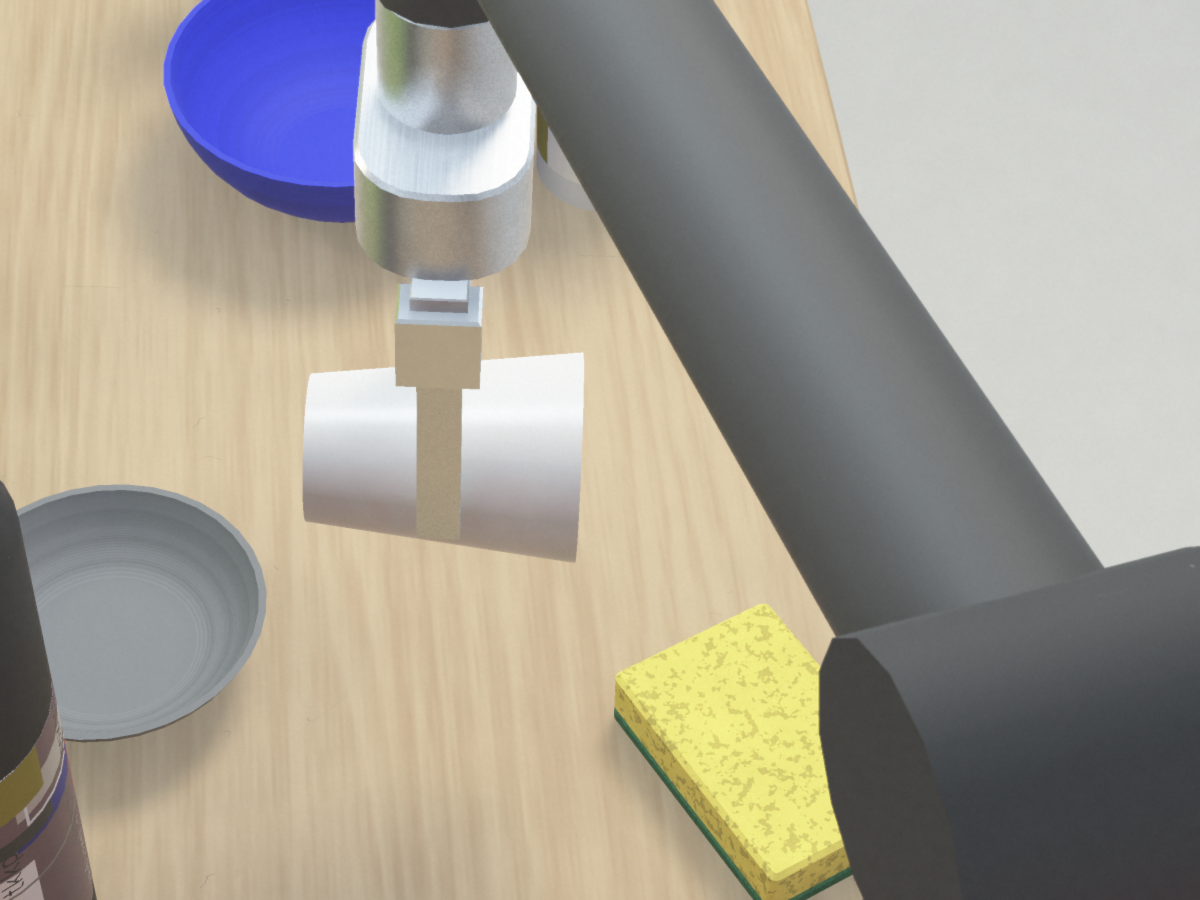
Input: I'd like the distance from the camera to the cup at (497, 462). Tell me briefly.
Output: 93.4 centimeters.
Input: I'd like the distance from the camera to the bowl at (139, 605). Tell me briefly.
Output: 109.8 centimeters.
Input: I'd like the distance from the camera to the sponge at (742, 750). Tell me briefly.
Output: 103.0 centimeters.
